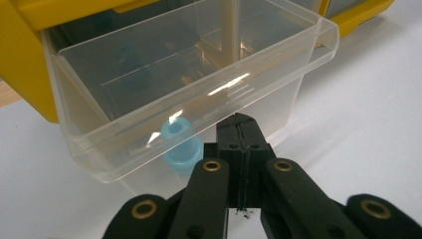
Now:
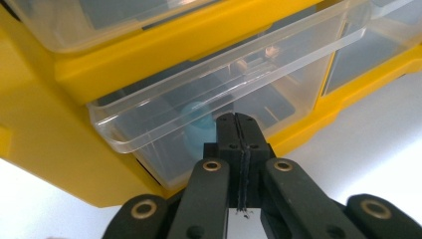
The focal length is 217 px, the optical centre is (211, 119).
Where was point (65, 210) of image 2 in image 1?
[27, 156]
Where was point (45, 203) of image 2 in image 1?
[8, 153]
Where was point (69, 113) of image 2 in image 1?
[28, 29]
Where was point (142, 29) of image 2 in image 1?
out of view
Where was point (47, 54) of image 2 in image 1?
out of view
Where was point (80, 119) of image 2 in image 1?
[36, 37]
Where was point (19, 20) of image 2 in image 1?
out of view
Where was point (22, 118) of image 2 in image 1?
out of view
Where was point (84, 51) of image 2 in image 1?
out of view
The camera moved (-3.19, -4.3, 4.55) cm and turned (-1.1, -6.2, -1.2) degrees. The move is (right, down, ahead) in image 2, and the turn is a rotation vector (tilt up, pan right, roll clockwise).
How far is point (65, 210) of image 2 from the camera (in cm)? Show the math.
Same point in image 1: (27, 156)
Lens distortion: small
Without the rotation = (27, 156) rotated by (1.1, 6.2, 1.2) degrees = (64, 146)
Disparity in y = 146 - 210 = -64 px
Pixels from centre = 146 - 119 = 27 px
Depth = (focal length * move down - pixels from centre * move ahead) / disparity = (217 * (-4.3) - 27 * 4.55) / (-64) = (-933.1 - 122.85) / (-64) = -1055.95 / (-64) = 16.5 cm
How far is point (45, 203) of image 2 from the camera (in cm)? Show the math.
Same point in image 1: (8, 153)
Lens distortion: small
Without the rotation = (8, 153) rotated by (1.1, 6.2, 1.2) degrees = (48, 142)
Disparity in y = 142 - 203 = -61 px
Pixels from centre = 142 - 119 = 23 px
Depth = (focal length * move down - pixels from centre * move ahead) / disparity = (217 * (-4.3) - 23 * 4.55) / (-61) = (-933.1 - 104.65) / (-61) = -1037.75 / (-61) = 17.0 cm
